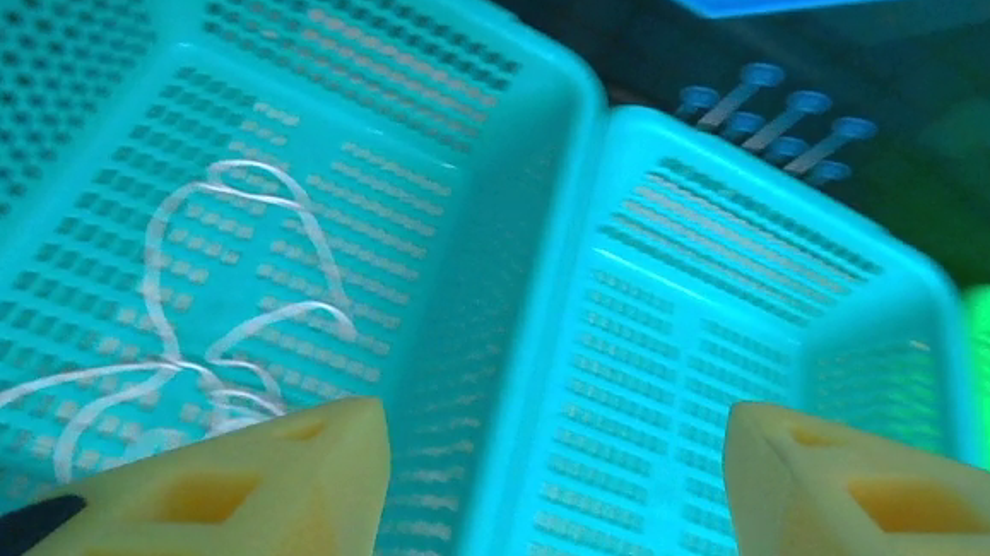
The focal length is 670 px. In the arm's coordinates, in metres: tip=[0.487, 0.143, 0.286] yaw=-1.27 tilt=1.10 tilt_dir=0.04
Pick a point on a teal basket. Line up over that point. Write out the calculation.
Teal basket: at (195, 19)
Going straight down, the gripper lands at: (290, 550)
Offset right in the image ≈ -0.110 m
Offset up in the image ≈ 0.258 m
Image right, in the arm's axes = (cos(yaw), sin(yaw)) = (cos(-1.27), sin(-1.27)) = (0.296, -0.955)
Image up, in the arm's axes = (-sin(yaw), cos(yaw)) = (0.955, 0.296)
Move = offset right · image right + offset up · image up = -0.110 · (0.296, -0.955) + 0.258 · (0.955, 0.296) = (0.214, 0.181) m
Goal = tip + move = (0.487, 0.143) + (0.214, 0.181) = (0.701, 0.324) m
Distance to move = √(0.214² + 0.181²) = 0.280 m
Lined up already (within 0.02 m)? 0.280 ≥ 0.02, so no
